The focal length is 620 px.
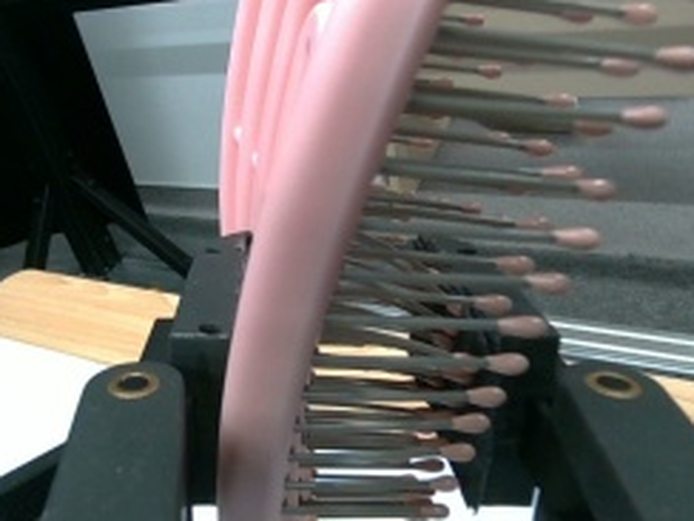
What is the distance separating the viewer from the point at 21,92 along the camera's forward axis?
1.30 metres

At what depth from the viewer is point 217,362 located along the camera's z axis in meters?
0.08

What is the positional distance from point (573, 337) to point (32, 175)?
128.7 centimetres

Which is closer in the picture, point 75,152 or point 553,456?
point 553,456

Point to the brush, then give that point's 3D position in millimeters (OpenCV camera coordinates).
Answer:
(319, 260), at (-3, 0, 58)

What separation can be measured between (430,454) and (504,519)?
0.25 m

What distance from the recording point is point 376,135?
54 millimetres

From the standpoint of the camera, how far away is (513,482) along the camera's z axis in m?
0.09

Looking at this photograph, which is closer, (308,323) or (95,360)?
(308,323)

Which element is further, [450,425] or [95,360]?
[95,360]

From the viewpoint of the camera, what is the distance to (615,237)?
56.93 inches

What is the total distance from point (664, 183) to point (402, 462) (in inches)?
65.95

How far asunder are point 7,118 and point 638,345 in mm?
1427

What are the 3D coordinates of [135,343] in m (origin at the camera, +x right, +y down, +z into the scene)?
(-0.164, 0.064, 0.466)

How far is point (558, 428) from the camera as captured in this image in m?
0.08

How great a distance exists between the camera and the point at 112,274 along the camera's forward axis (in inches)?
66.31

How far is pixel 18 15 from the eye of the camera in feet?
3.93

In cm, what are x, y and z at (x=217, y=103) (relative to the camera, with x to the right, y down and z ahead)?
(-31.8, -38.4, 148.6)
